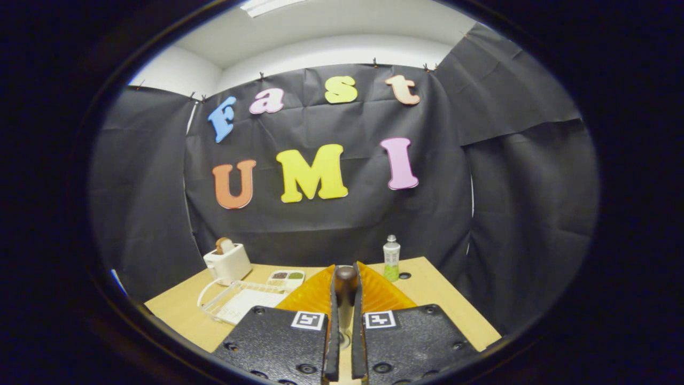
The distance from the camera to the wooden table at pixel column 433, row 300 is 38.6 cm.
The range from the camera to the white toaster at pixel column 226, row 263 is 50.2 cm.
Between the green-labelled bottle at pixel column 392, row 259 and point column 402, row 237, the one closer to the camera is the green-labelled bottle at pixel column 392, row 259.
The small divided tray at pixel column 286, row 278 appears at a camera distance of 61.5 cm.
The vector from the small divided tray at pixel column 286, row 278 to the green-labelled bottle at pixel column 392, row 259 has a length of 44.3 cm.
The image puts point column 321, row 181 at a depth of 85.6 cm.
